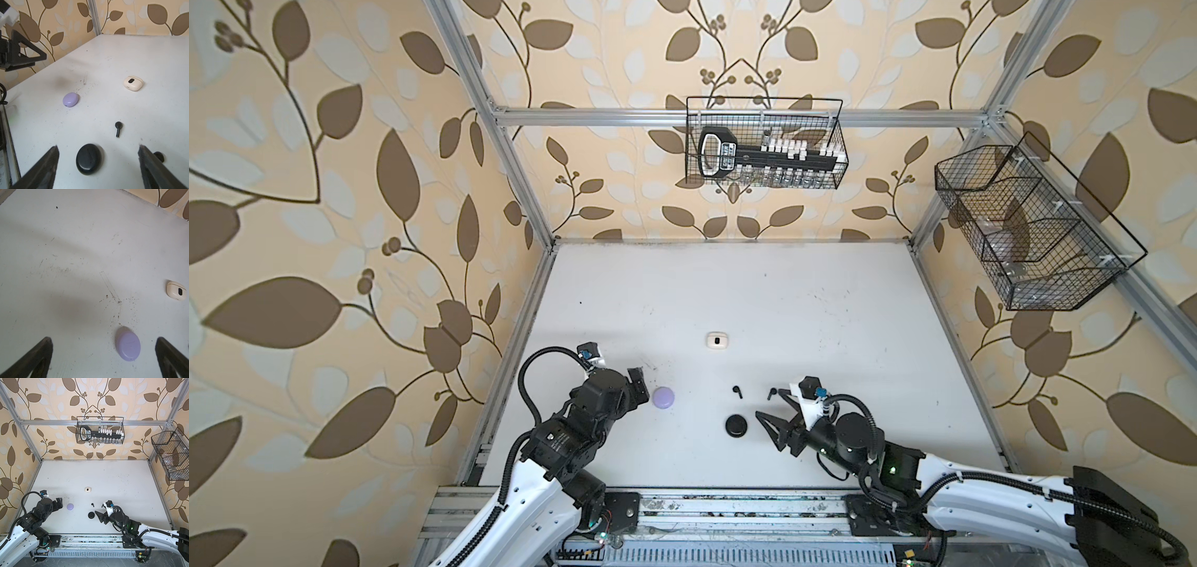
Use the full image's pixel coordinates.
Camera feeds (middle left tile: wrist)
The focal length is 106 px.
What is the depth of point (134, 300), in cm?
26.3
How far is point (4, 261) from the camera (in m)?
0.22
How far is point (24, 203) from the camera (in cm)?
28.0
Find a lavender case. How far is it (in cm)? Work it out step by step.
Location: (128, 346)
Endpoints: (117, 351), (139, 341)
Size in pixels = sqrt((139 - 117)**2 + (351 - 341)**2) = 24 px
Real size ~ 4.8 cm
Distance = focal length * real size / size in pixels = 106 * 4.8 / 24 = 21.2 cm
